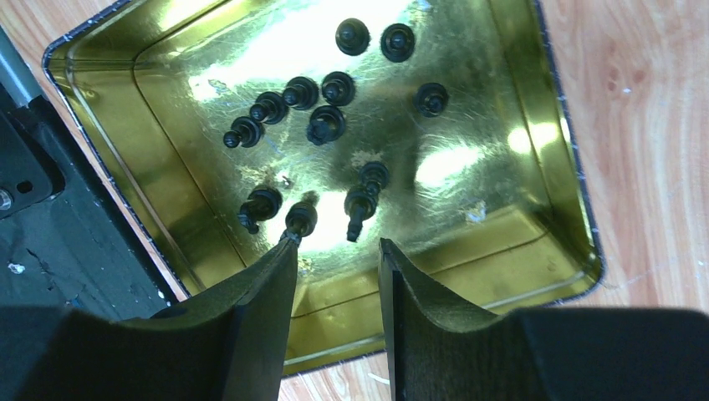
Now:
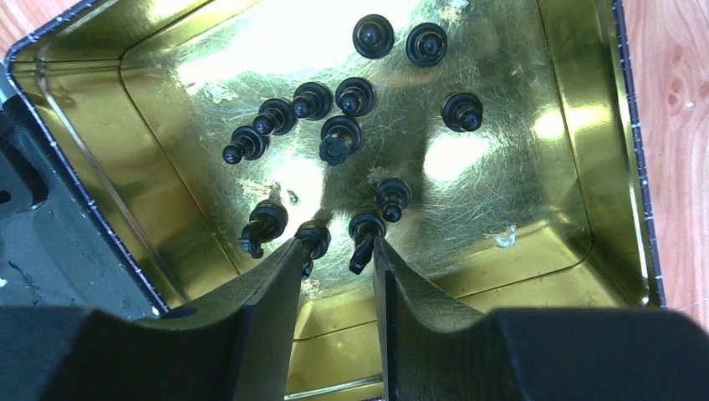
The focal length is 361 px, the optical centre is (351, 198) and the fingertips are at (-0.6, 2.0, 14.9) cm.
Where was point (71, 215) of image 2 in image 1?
[85, 204]
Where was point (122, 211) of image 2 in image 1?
[140, 196]
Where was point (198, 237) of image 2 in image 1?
[202, 221]
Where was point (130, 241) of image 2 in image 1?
[147, 223]
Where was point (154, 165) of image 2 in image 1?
[163, 155]
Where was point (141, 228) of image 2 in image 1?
[156, 212]
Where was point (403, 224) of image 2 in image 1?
[384, 203]
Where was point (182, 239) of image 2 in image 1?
[189, 222]
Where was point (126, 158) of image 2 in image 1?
[140, 147]
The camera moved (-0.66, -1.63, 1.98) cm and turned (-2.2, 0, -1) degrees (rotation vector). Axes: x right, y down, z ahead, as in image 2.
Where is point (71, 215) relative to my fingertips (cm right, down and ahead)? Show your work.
Same point in image 1: (85, 204)
Lens distortion: small
Corrected for the turn = (85, 204) rotated by (2.2, 0, 1) degrees = (85, 185)
Parallax in y = 185 − 215 = -30 px
Pixels from centre = 185 − 198 = -13 px
Depth = (focal length × move down − pixels from centre × move ahead) ÷ parallax = (361 × (-1.63) − (-13) × 1.98) ÷ (-30) = (-588.43 − (-25.74)) ÷ (-30) = -562.69 ÷ (-30) = 18.8 cm
Right of the camera ≈ -14.8 cm
Down from the camera ≈ 0.9 cm
From the fingertips = (right, down, depth) − fingertips = (-14.8, 0.9, 18.8) − (-0.6, 2.0, 14.9) = (-14.2, -1.1, 3.9) cm
Would closing now pinch that exact spot? no
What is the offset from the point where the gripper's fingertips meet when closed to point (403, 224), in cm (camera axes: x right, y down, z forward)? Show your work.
Same point in image 1: (384, 203)
Lens distortion: small
Corrected for the turn = (384, 203) rotated by (2.2, 0, 1) degrees = (384, 190)
Parallax in y = 190 − 224 = -34 px
Pixels from centre = 190 − 198 = -8 px
Depth = (focal length × move down − pixels from centre × move ahead) ÷ parallax = (361 × (-1.63) − (-8) × 1.98) ÷ (-34) = (-588.43 − (-15.84)) ÷ (-34) = -572.59 ÷ (-34) = 16.8 cm
Right of the camera = (x − centre x) × depth ÷ focal length = (403 − 351) × 16.8 ÷ 361 = 2.4 cm
Down from the camera = (y − centre y) × depth ÷ focal length = (224 − 198) × 16.8 ÷ 361 = 1.2 cm
From the fingertips = (right, down, depth) − fingertips = (2.4, 1.2, 16.8) − (-0.6, 2.0, 14.9) = (3.0, -0.8, 1.9) cm
Would closing now pinch that exact spot? no
